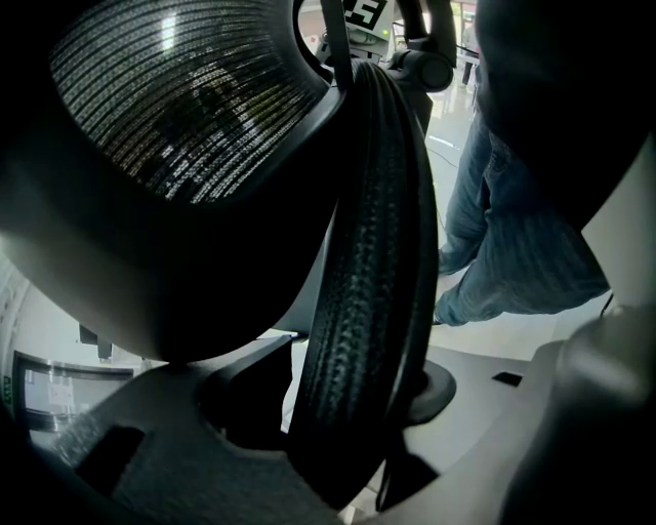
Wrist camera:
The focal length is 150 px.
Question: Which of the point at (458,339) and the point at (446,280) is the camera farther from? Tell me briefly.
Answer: That would be the point at (446,280).

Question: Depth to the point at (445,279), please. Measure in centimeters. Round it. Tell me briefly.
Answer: Somewhere near 90 centimetres.

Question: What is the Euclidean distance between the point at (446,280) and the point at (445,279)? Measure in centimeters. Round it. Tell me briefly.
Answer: Close to 1 centimetre.

